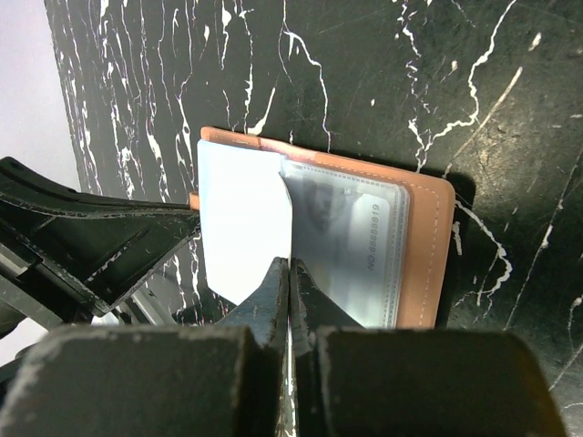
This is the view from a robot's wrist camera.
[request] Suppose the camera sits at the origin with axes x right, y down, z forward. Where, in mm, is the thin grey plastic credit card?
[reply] (20, 4, 131)
